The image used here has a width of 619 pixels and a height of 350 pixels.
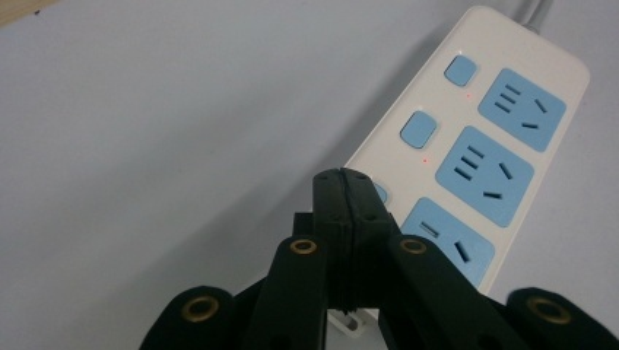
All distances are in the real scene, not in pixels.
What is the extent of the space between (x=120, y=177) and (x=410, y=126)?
13.6 centimetres

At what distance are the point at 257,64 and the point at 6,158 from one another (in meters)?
0.129

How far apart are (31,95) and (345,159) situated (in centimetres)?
16.2

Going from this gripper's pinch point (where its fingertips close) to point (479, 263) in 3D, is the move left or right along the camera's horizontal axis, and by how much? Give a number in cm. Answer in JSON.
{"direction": "right", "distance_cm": 5.5}

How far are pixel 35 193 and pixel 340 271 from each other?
14.8 cm

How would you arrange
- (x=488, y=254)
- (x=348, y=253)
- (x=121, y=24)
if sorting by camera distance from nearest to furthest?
1. (x=348, y=253)
2. (x=488, y=254)
3. (x=121, y=24)

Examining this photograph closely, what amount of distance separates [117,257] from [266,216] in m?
0.067

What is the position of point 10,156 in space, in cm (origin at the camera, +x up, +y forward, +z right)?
(0.9, 14.8, -14.0)

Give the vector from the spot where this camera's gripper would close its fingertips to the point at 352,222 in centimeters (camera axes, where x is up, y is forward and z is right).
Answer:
(-0.4, -3.5, 0.1)

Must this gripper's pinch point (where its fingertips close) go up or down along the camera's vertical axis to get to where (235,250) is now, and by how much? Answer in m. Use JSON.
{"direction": "down", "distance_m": 0.026}

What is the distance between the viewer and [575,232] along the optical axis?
0.526ft

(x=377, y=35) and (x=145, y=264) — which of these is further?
(x=377, y=35)

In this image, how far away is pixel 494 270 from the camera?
12.0cm

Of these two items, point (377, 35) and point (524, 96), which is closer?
point (524, 96)

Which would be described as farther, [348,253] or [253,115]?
[253,115]

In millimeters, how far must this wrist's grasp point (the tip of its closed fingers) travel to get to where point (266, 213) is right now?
48

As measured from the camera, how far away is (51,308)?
12.9cm

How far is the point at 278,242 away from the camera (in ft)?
0.476

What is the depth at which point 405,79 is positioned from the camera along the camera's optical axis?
18.3 centimetres

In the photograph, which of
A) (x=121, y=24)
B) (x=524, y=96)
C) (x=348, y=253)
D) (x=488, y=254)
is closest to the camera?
(x=348, y=253)

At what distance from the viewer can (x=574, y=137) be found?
18.0cm

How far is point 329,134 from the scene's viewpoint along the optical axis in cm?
16.7

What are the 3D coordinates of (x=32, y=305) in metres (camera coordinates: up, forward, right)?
(-0.053, 0.129, -0.113)

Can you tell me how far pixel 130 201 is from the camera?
0.146 metres

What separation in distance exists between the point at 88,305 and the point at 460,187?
0.529 feet

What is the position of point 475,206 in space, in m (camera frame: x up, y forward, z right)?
(-0.013, 0.127, 0.067)

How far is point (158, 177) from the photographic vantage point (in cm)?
15.1
